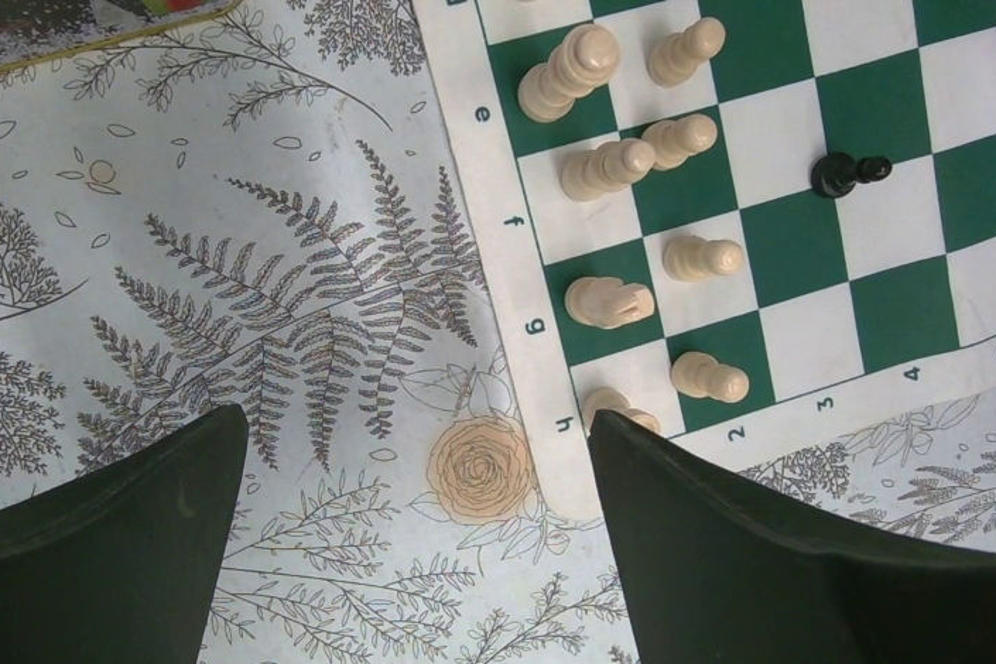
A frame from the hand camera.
<question>Operator question: is the black pawn at (x=837, y=173) on the right of the gripper?
[1] No
[2] Yes</question>
<answer>2</answer>
<question>Along the gripper's forward direction, how far do the fingertips have left to the chessboard at (x=865, y=318)?
[1] 10.1 cm
[2] 7.1 cm</question>
<answer>2</answer>
<question>Along the gripper's axis, how far is the black pawn at (x=837, y=173) ahead of the jaws?
[1] 14.9 cm
[2] 9.9 cm</question>
<answer>2</answer>
<question>My fingers vs the chessboard at (x=865, y=318): how far apart, left to right?
[1] right: 16.5 cm
[2] left: 16.5 cm</question>
<answer>1</answer>
